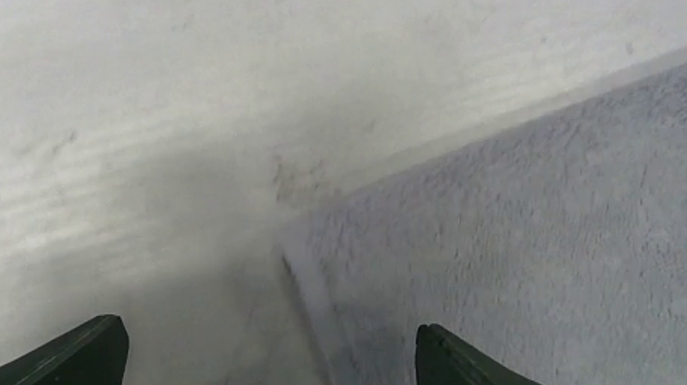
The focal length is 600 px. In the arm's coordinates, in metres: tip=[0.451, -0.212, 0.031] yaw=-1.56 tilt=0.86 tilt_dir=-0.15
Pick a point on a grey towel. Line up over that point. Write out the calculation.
Grey towel: pixel (589, 244)
Where the gripper would land: (261, 327)
Gap right in the image ≈ 0.099 m
Gap up in the image ≈ 0.024 m
Image right, in the arm's axes = (cos(yaw), sin(yaw)) = (cos(-1.56), sin(-1.56)) = (0.011, -1.000)
Image up, in the arm's axes = (-sin(yaw), cos(yaw)) = (1.000, 0.011)
Move = gap right * image right + gap up * image up = 0.099 * (0.011, -1.000) + 0.024 * (1.000, 0.011) = (0.025, -0.099) m
Target = tip + move = (0.451, -0.212) + (0.025, -0.099) = (0.476, -0.311) m
Distance to move = sqrt(0.025^2 + (-0.099)^2) = 0.102 m
Lined up before moving (within 0.02 m)? 0.102 >= 0.02, so no
